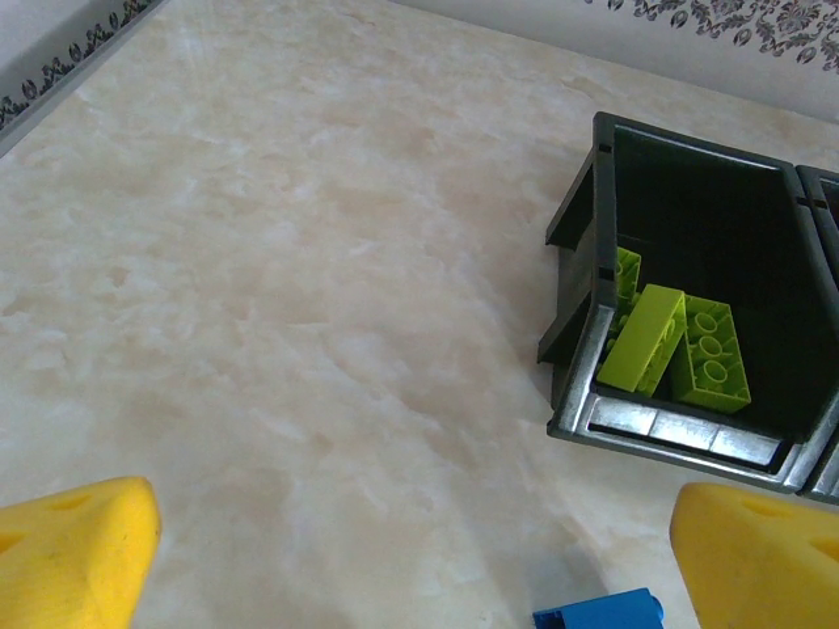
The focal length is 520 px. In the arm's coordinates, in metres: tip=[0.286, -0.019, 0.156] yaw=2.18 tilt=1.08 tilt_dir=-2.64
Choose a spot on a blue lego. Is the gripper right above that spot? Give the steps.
Blue lego: at (631, 609)
Spot straight below the gripper: (347, 602)
Error right in the image ≈ 0.106 m
Error up in the image ≈ -0.004 m
Image right, in the arm's axes = (cos(yaw), sin(yaw)) = (cos(2.18), sin(2.18)) = (-0.572, 0.820)
Image up, in the arm's axes = (-sin(yaw), cos(yaw)) = (-0.820, -0.572)
Move = error right * image right + error up * image up = 0.106 * (-0.572, 0.820) + (-0.004) * (-0.820, -0.572) = (-0.057, 0.089) m
Target = tip + move = (0.286, -0.019) + (-0.057, 0.089) = (0.229, 0.070) m
Distance to move = sqrt((-0.057)^2 + 0.089^2) = 0.106 m
Lined up (within 0.02 m)? 0.106 >= 0.02, so no
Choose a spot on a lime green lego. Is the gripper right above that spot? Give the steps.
Lime green lego: at (639, 357)
Spot straight below the gripper: (347, 602)
Error right in the image ≈ 0.132 m
Error up in the image ≈ 0.105 m
Image right, in the arm's axes = (cos(yaw), sin(yaw)) = (cos(2.18), sin(2.18)) = (-0.572, 0.820)
Image up, in the arm's axes = (-sin(yaw), cos(yaw)) = (-0.820, -0.572)
Move = error right * image right + error up * image up = 0.132 * (-0.572, 0.820) + 0.105 * (-0.820, -0.572) = (-0.162, 0.048) m
Target = tip + move = (0.286, -0.019) + (-0.162, 0.048) = (0.124, 0.029) m
Distance to move = sqrt((-0.162)^2 + 0.048^2) = 0.169 m
Lined up (within 0.02 m)? 0.169 >= 0.02, so no
